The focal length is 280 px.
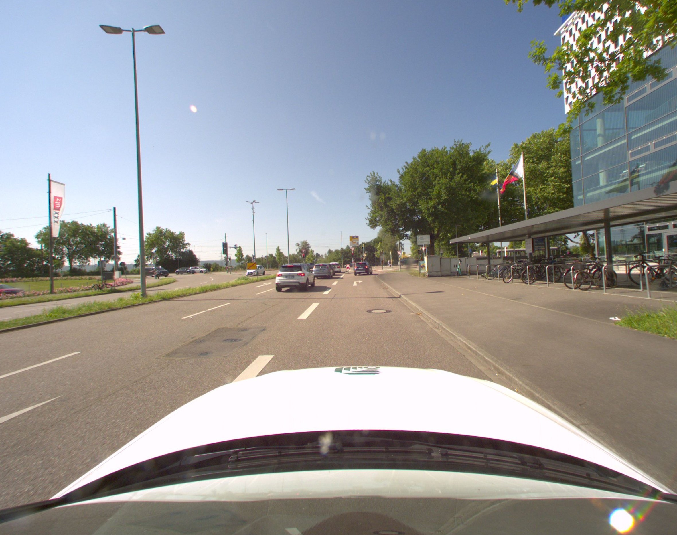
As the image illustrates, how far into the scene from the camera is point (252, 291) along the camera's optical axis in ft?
52.8

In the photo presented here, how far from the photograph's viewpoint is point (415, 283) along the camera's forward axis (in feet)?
53.6

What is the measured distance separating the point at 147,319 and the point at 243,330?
3.75 metres

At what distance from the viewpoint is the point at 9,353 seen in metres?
5.47

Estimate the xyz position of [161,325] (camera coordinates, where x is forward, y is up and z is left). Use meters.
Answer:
(7.66, -1.51, 4.65)

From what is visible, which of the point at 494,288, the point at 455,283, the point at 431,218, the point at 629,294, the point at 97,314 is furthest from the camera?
the point at 431,218

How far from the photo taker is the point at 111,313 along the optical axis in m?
9.91

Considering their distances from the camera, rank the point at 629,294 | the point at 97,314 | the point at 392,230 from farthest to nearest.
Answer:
the point at 392,230 → the point at 97,314 → the point at 629,294

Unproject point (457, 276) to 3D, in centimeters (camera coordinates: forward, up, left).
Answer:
(1999, -63, -881)

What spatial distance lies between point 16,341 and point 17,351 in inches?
45.1

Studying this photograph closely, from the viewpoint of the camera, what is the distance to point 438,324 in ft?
20.9

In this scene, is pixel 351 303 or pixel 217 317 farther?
pixel 351 303

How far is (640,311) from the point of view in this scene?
5.55 m

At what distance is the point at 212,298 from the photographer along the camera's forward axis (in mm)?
13232

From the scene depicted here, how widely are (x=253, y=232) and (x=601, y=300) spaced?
5613 cm

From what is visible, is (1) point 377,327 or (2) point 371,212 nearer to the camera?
(1) point 377,327

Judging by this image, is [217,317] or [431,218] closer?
[217,317]

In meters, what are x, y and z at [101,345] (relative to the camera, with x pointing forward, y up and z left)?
(5.76, -1.51, 4.63)

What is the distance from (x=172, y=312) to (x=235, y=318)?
3173 mm

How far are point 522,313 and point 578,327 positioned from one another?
5.04 ft

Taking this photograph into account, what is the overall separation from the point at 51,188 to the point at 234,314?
30050 mm

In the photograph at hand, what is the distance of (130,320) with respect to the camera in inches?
334

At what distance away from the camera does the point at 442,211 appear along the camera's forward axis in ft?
65.2
